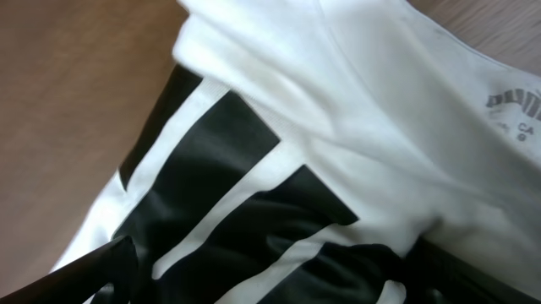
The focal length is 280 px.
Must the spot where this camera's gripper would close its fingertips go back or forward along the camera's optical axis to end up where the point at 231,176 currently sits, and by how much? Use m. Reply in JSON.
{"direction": "forward", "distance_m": 0.020}

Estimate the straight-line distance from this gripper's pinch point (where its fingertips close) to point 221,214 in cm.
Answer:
2.6

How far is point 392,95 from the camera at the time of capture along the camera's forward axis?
0.377ft

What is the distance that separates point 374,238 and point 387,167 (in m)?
0.028

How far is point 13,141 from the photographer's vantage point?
153mm

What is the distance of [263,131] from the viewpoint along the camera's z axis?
0.117m

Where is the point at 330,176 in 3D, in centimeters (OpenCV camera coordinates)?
(2.4, 0.9, 10.9)

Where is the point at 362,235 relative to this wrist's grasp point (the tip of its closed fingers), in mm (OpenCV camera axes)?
(35, -3, 7)

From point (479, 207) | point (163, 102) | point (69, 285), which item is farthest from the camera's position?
point (163, 102)

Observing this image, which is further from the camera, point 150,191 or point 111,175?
point 111,175

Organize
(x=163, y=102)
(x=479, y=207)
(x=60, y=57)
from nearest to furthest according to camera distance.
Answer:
(x=479, y=207)
(x=163, y=102)
(x=60, y=57)

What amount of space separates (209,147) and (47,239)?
106 millimetres

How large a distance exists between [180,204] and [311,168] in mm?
56

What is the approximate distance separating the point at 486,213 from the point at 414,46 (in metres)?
0.073

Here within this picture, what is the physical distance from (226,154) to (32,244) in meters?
0.121

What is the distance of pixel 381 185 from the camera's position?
0.107m

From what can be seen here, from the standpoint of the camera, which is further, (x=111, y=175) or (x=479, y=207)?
(x=111, y=175)

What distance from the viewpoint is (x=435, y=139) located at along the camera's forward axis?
111mm

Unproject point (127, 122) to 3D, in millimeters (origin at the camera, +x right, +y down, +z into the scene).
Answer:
(-74, -15, 141)

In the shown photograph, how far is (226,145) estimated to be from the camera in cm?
11.7

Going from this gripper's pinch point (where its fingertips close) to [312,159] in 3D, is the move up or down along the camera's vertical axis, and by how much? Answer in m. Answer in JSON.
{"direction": "up", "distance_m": 0.031}

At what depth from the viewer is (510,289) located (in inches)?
2.39

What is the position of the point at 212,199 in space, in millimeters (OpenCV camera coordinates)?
(-24, 20, 114)

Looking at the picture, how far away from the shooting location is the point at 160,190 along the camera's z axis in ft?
0.382

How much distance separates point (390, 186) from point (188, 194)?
0.082m

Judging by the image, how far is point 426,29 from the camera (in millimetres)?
117
